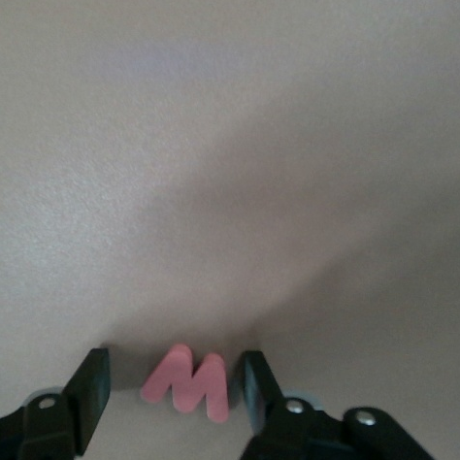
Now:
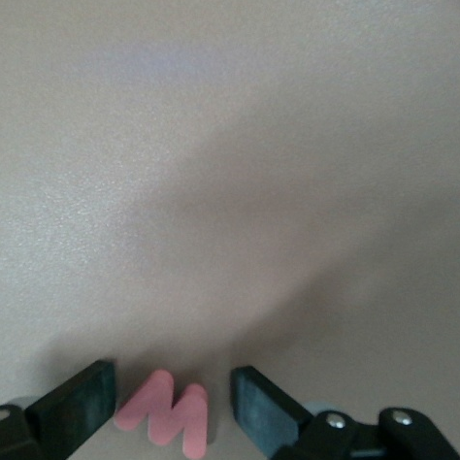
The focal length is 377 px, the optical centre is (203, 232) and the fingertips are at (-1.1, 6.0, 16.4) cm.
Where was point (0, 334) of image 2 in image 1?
[31, 311]
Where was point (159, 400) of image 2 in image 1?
[180, 372]
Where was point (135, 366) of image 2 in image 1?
[157, 341]
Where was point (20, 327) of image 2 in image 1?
[49, 305]
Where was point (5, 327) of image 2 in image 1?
[35, 305]
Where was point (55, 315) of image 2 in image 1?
[82, 294]
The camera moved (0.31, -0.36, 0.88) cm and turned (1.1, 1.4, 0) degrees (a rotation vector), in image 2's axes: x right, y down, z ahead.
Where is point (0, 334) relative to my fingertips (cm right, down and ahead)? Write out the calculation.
Same point in image 1: (31, 311)
Lens distortion: small
With the camera's turn undone = (31, 311) rotated by (-1.1, -1.4, 0) degrees = (19, 320)
Shift in x = 19 - 0 = 19 px
Pixels from centre = 19 - 203 = -184 px
Depth = (focal length * move right - pixels from centre * move ahead) / shift = (377 * 0.31 - (-184) * 0.88) / 19 = (116.87 - (-161.92)) / 19 = 278.79 / 19 = 14.7 cm
Right of the camera = (x - centre x) * depth / focal length = (0 - 203) * 14.7 / 377 = -7.9 cm
Down from the camera = (y - centre y) * depth / focal length = (334 - 232) * 14.7 / 377 = 4.0 cm
From the fingertips = (right, down, depth) - fingertips = (-7.9, 4.0, 14.7) - (-1.1, 6.0, 16.4) = (-6.8, -2.0, -1.7) cm
Between the fingers? no
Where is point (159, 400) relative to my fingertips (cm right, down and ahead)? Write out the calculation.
Same point in image 1: (180, 372)
Lens distortion: small
With the camera's turn undone = (180, 372) rotated by (-1.1, -1.4, 0) degrees = (171, 381)
Shift in y = 381 - 400 = -19 px
Pixels from centre = 381 - 232 = 149 px
Depth = (focal length * move down - pixels from centre * move ahead) / shift = (377 * (-0.36) - 149 * 0.88) / (-19) = (-135.72 - 131.12) / (-19) = -266.84 / (-19) = 14.0 cm
Right of the camera = (x - centre x) * depth / focal length = (159 - 203) * 14.0 / 377 = -1.6 cm
Down from the camera = (y - centre y) * depth / focal length = (400 - 232) * 14.0 / 377 = 6.2 cm
From the fingertips = (right, down, depth) - fingertips = (-1.6, 6.2, 14.0) - (-1.1, 6.0, 16.4) = (-0.5, 0.2, -2.4) cm
Between the fingers? yes
